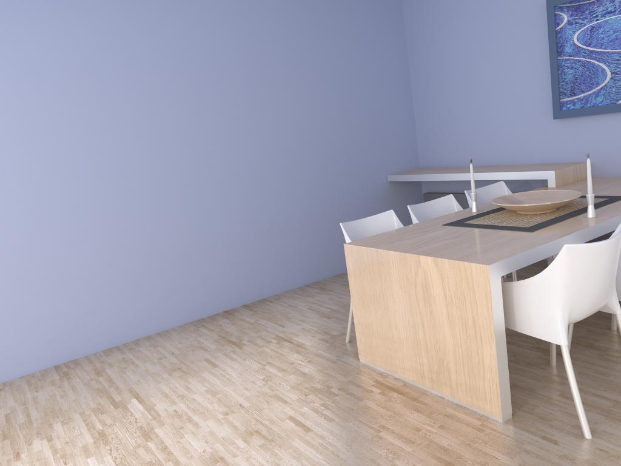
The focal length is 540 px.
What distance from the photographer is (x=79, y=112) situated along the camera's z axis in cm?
382

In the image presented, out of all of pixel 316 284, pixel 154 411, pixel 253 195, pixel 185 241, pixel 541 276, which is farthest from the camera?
pixel 316 284

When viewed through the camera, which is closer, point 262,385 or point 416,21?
point 262,385

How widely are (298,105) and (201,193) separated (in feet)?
4.00

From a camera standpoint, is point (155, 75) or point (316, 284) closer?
point (155, 75)

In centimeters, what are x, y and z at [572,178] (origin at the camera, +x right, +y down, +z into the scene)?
(198, -41, 406)

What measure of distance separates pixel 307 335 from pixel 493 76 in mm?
2824

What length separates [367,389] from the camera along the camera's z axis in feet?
9.32

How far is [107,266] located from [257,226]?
4.21ft

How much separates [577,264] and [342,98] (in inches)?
131

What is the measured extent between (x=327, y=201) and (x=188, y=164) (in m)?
1.39

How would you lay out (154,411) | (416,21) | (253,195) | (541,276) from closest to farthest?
(541,276)
(154,411)
(253,195)
(416,21)

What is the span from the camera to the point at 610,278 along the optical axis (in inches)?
88.7

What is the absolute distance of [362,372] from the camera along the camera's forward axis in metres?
3.05

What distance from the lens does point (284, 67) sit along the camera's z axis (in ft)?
15.4

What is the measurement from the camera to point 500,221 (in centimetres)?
305

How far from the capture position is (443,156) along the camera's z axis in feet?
17.7

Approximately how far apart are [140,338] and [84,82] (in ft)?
6.37

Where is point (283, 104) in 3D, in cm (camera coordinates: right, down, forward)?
(-24, -113, 473)

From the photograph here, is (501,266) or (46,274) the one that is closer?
(501,266)

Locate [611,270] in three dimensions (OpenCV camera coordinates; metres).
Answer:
(1.25, 0.16, 2.24)

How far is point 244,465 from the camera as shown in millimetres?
2328

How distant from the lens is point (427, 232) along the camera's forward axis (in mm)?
3056
